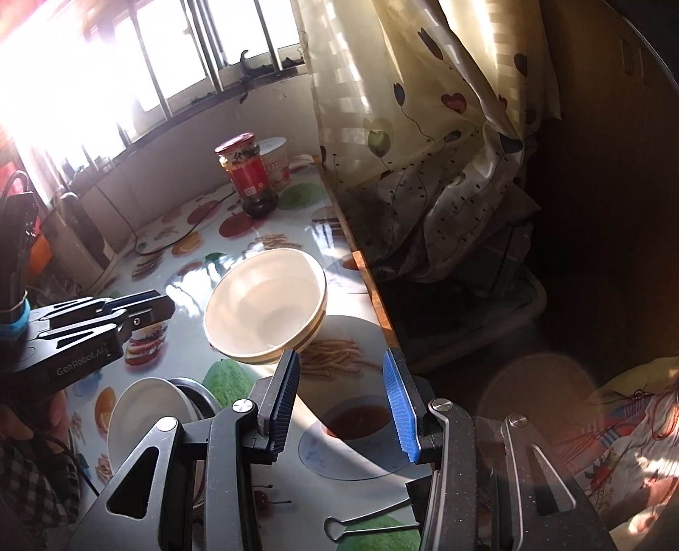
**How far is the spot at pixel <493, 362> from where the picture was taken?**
0.574 metres.

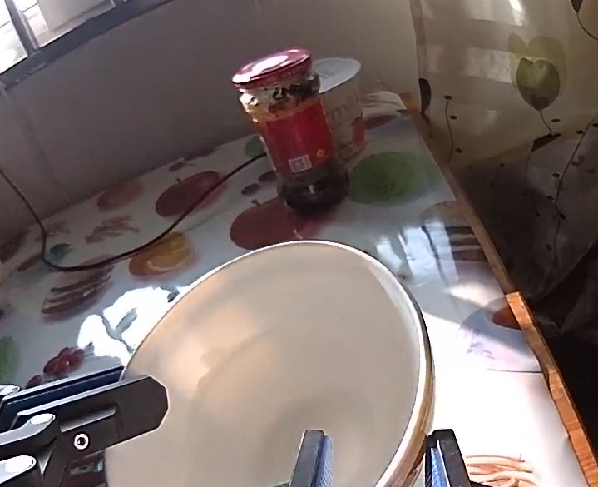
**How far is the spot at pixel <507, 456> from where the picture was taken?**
0.220 metres.

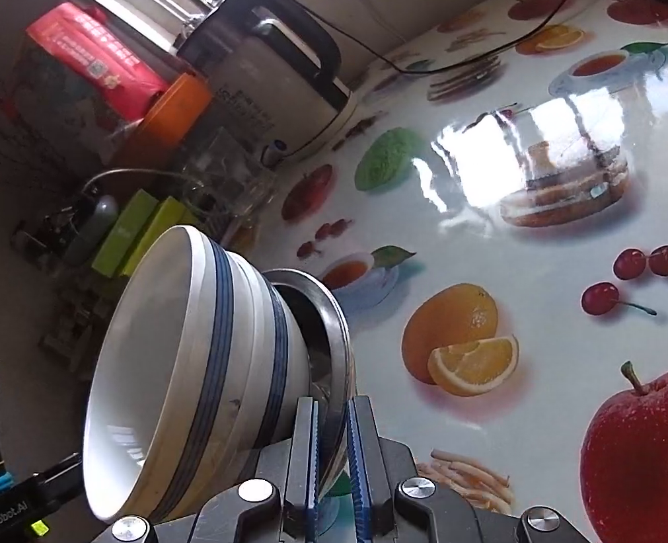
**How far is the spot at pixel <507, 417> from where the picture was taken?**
0.175 metres.

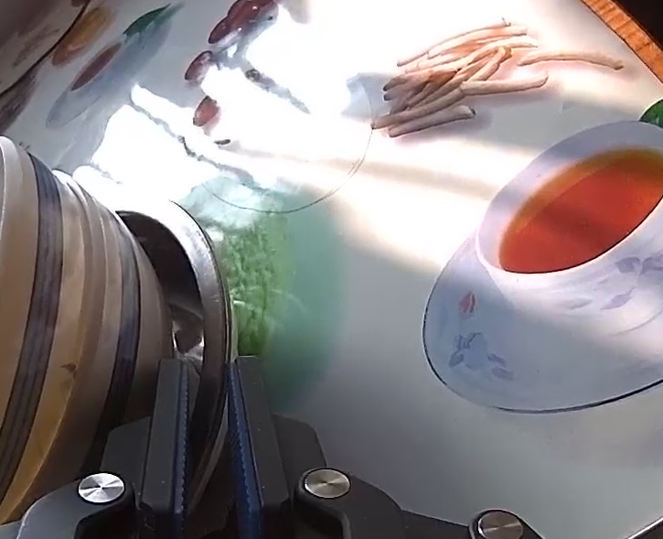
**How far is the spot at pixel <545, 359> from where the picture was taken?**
0.125 metres.

